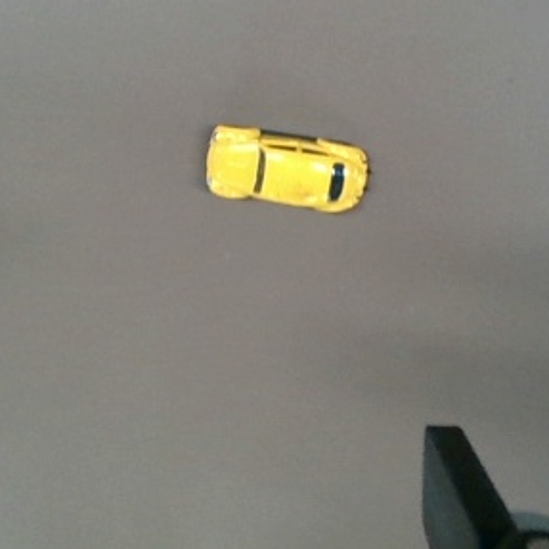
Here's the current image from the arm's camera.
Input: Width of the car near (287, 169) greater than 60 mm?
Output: nope
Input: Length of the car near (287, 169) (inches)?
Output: 4.2 in
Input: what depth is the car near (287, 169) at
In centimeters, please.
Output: 46.9 cm
